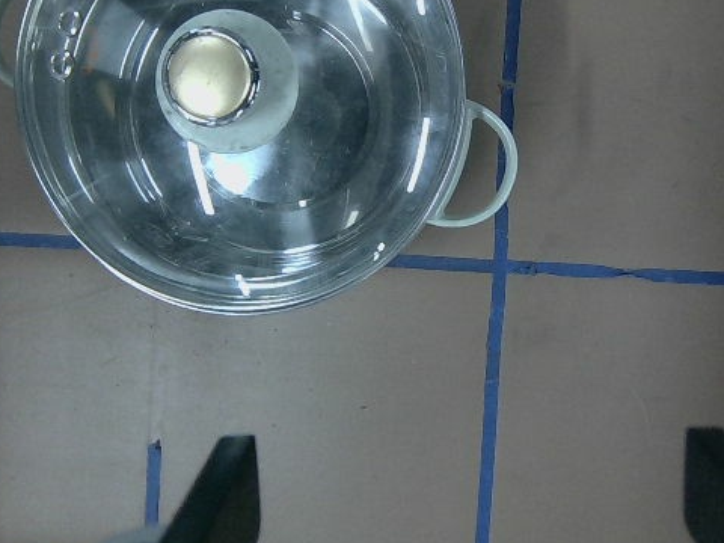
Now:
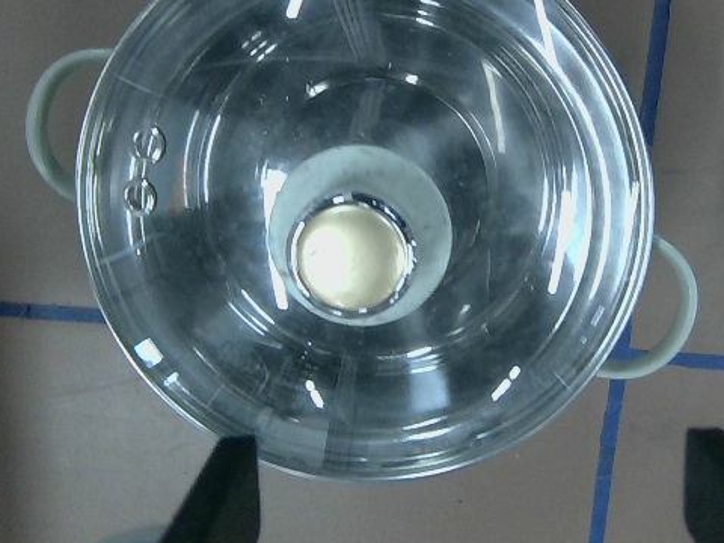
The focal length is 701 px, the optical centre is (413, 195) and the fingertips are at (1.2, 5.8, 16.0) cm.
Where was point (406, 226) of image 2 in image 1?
[255, 60]
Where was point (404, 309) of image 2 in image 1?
[261, 134]
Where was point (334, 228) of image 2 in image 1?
[196, 54]
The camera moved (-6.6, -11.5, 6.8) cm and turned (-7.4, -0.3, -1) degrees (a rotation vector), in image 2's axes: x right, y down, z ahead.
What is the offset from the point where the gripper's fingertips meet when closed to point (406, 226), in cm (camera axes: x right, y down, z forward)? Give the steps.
In image 1: (255, 60)
Lens distortion: small
Corrected for the turn = (255, 60) rotated by (7.4, 0.3, 1) degrees = (257, -39)
Parallax in y = -39 - 226 = -265 px
Pixels from centre = -39 - 195 = -234 px
Depth = (focal length * move down - pixels from centre * move ahead) / parallax = (701 * (-11.5) - (-234) * 6.8) / (-265) = (-8061.5 - (-1591.2)) / (-265) = -6470.3 / (-265) = 24.4 cm
Right of the camera = (x - centre x) * depth / focal length = (406 - 413) * 24.4 / 701 = -0.2 cm
Down from the camera = (y - centre y) * depth / focal length = (226 - 195) * 24.4 / 701 = 1.1 cm
From the fingertips = (right, down, depth) - fingertips = (-0.2, 1.1, 24.4) - (1.2, 5.8, 16.0) = (-1.4, -4.7, 8.4) cm
Would the fingertips close on that exact spot? no
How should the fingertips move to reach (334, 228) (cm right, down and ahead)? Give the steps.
In image 1: (196, 54)
Lens distortion: small
Corrected for the turn = (196, 54) rotated by (7.4, 0.3, 1) degrees = (196, -47)
Parallax in y = -47 - 228 = -275 px
Pixels from centre = -47 - 195 = -242 px
Depth = (focal length * move down - pixels from centre * move ahead) / parallax = (701 * (-11.5) - (-242) * 6.8) / (-275) = (-8061.5 - (-1645.6)) / (-275) = -6415.9 / (-275) = 23.3 cm
Right of the camera = (x - centre x) * depth / focal length = (334 - 413) * 23.3 / 701 = -2.6 cm
Down from the camera = (y - centre y) * depth / focal length = (228 - 195) * 23.3 / 701 = 1.1 cm
From the fingertips = (right, down, depth) - fingertips = (-2.6, 1.1, 23.3) - (1.2, 5.8, 16.0) = (-3.8, -4.7, 7.3) cm
Would the fingertips close on that exact spot? no
